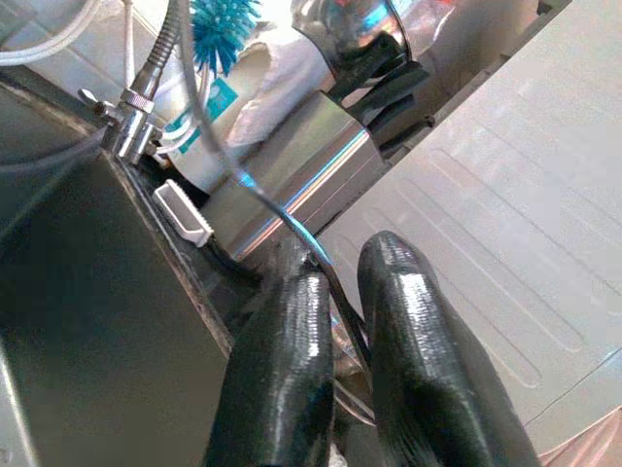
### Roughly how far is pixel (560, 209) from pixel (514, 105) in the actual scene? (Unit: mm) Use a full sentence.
The actual distance between pixel (560, 209) and pixel (514, 105) is close to 192 millimeters.

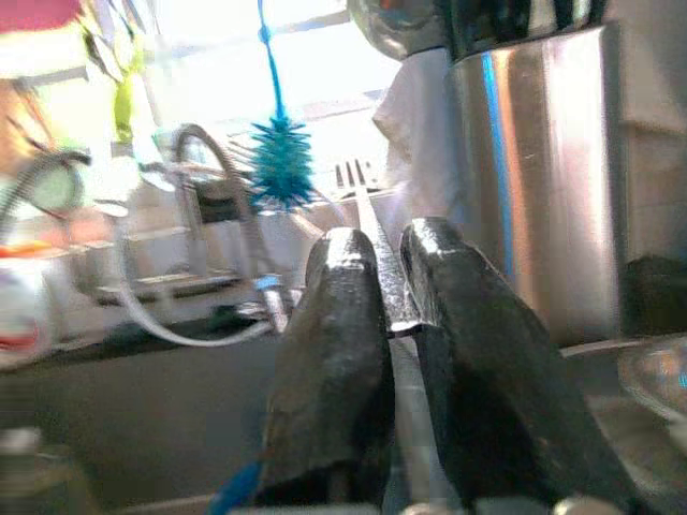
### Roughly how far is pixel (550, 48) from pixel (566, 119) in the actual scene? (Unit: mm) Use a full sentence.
The actual distance between pixel (550, 48) and pixel (566, 119) is close to 50 millimeters.

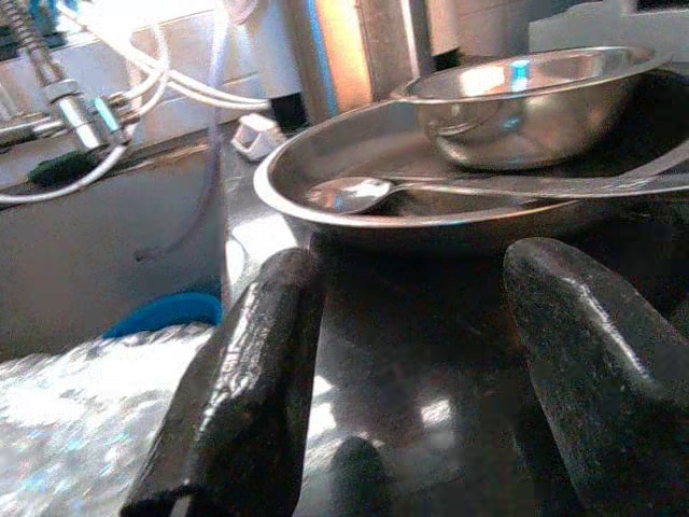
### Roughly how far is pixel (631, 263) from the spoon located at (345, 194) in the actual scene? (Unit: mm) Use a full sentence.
The actual distance between pixel (631, 263) and the spoon located at (345, 194) is close to 124 millimeters.

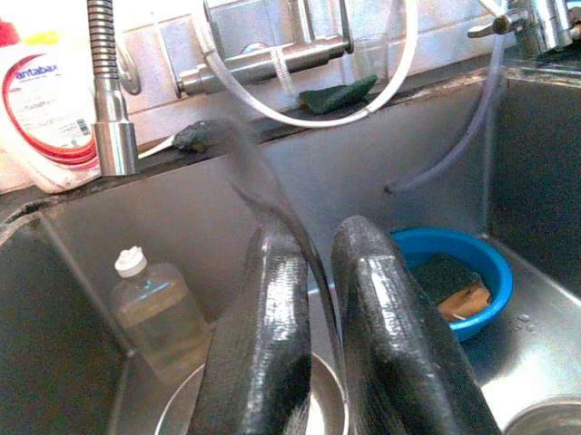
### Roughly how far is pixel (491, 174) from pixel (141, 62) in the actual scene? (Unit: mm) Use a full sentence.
The actual distance between pixel (491, 174) and pixel (141, 62) is close to 425 millimeters.

